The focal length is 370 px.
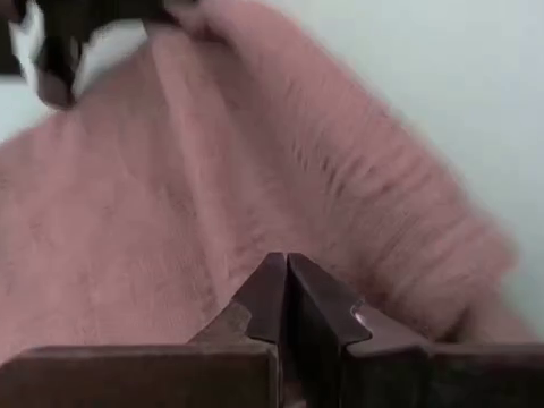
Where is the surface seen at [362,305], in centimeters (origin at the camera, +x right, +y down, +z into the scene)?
(1.8, 2.0, 7.3)

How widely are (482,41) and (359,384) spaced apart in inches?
6.46

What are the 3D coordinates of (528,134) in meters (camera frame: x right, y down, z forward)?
(0.091, -0.025, 0.135)

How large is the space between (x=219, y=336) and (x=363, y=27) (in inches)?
7.42

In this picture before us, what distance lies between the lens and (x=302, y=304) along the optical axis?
0.271 feet

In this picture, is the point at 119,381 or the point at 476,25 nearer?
the point at 119,381

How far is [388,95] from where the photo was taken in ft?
0.556

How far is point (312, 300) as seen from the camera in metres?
0.075

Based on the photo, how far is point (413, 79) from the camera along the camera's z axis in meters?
0.168

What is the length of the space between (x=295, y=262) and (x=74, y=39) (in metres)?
0.184

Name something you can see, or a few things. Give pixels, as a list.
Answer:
- cloth (168, 204)

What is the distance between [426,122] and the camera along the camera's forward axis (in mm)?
155

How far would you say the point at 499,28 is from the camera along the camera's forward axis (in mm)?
161

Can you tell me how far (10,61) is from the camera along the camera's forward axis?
15.6 centimetres

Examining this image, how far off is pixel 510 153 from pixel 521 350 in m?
0.119

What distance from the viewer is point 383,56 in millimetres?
182

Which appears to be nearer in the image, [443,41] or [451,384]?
[451,384]

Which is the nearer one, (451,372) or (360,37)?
(451,372)
